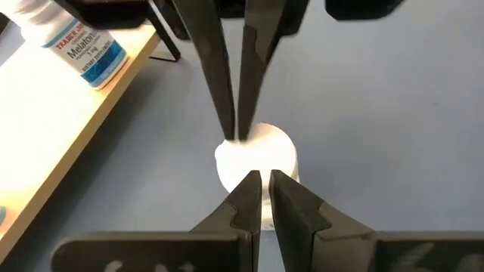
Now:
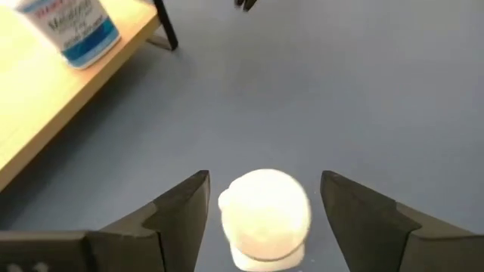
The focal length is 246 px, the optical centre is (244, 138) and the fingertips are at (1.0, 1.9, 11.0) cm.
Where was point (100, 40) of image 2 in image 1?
[111, 61]
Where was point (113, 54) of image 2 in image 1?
[123, 72]
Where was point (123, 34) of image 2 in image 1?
[129, 53]
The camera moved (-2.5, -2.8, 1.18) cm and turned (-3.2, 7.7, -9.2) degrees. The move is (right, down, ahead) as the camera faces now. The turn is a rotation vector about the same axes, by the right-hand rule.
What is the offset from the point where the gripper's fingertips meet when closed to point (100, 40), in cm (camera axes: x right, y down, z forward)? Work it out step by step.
In image 1: (111, 61)
Lens distortion: small
Without the rotation = (111, 61) rotated by (3.2, -7.7, 9.2) degrees = (78, 13)
Parallax in y = 13 - 40 = -27 px
Pixels from centre = 13 - 138 = -125 px
Depth = (focal length * move down - pixels from centre * move ahead) / parallax = (246 * (-2.8) - (-125) * 1.18) / (-27) = (-688.8 - (-147.5)) / (-27) = -541.3 / (-27) = 20.0 cm
Right of the camera: about -11.8 cm
Down from the camera: about -8.1 cm
From the fingertips = (right, down, depth) - fingertips = (-11.8, -8.1, 20.0) - (1.0, 1.9, 11.0) = (-12.8, -10.0, 9.0) cm
Would the fingertips close on that exact spot? no
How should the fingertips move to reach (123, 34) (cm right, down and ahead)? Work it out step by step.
In image 1: (129, 53)
Lens distortion: small
Without the rotation = (129, 53) rotated by (3.2, -7.7, 9.2) degrees = (101, 8)
Parallax in y = 8 - 34 = -26 px
Pixels from centre = 8 - 138 = -130 px
Depth = (focal length * move down - pixels from centre * move ahead) / parallax = (246 * (-2.8) - (-130) * 1.18) / (-26) = (-688.8 - (-153.4)) / (-26) = -535.4 / (-26) = 20.6 cm
Right of the camera = (x - centre x) * depth / focal length = (123 - 244) * 20.6 / 246 = -10.1 cm
Down from the camera = (y - centre y) * depth / focal length = (34 - 138) * 20.6 / 246 = -8.7 cm
From the fingertips = (right, down, depth) - fingertips = (-10.1, -8.7, 20.6) - (1.0, 1.9, 11.0) = (-11.1, -10.6, 9.6) cm
Would the fingertips close on that exact spot? no
